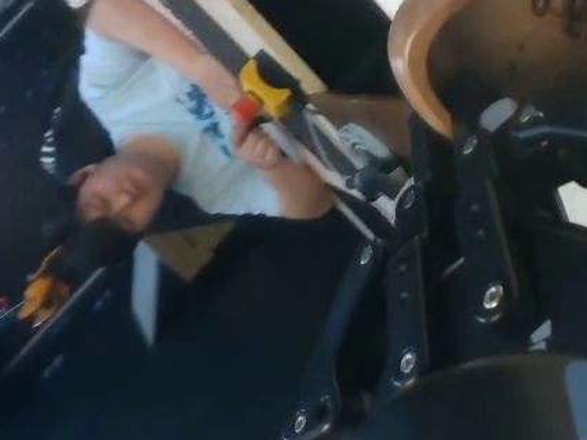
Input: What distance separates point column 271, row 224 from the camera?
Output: 12.1 feet
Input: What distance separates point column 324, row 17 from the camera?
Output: 4.1 feet
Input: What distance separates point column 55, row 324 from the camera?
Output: 16.7 feet
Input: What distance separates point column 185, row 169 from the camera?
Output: 6.4 feet
